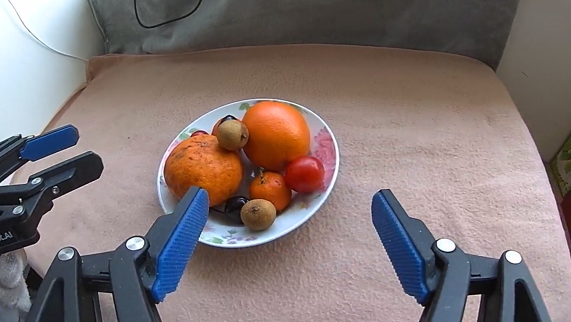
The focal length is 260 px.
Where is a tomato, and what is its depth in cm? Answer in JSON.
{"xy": [305, 172], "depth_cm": 20.6}
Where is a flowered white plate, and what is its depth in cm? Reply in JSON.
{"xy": [220, 233], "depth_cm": 19.6}
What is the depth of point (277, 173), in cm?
22.8
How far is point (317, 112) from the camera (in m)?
0.323
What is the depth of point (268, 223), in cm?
18.9
